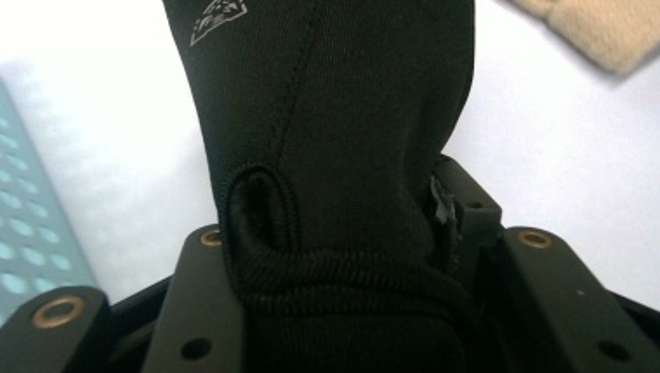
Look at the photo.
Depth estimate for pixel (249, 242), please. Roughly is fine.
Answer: 67 mm.
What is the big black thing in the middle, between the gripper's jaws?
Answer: A stitched fabric item, perhaps a glove
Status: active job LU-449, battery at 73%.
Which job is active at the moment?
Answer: The active job is LU-449.
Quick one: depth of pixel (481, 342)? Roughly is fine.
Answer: 74 mm.
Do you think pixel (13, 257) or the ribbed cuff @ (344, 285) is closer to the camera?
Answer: The ribbed cuff @ (344, 285).
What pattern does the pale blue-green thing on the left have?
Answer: It has rows of light oval spots.
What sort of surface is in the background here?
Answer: A plain white surface
